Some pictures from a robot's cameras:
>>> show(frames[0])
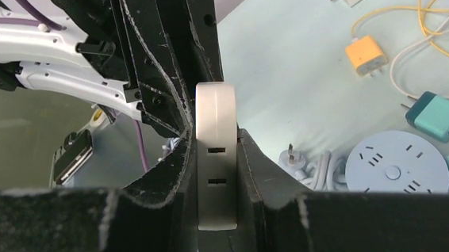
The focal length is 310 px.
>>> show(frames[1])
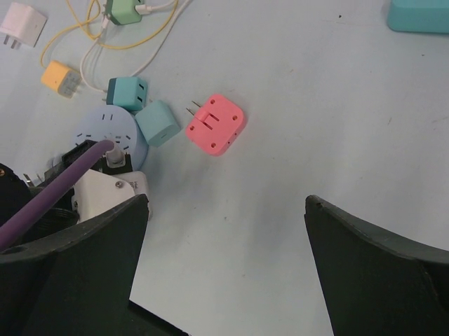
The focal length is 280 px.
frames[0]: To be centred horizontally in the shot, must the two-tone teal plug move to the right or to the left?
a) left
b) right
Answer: a) left
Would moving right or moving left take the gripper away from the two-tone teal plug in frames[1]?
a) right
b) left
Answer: a) right
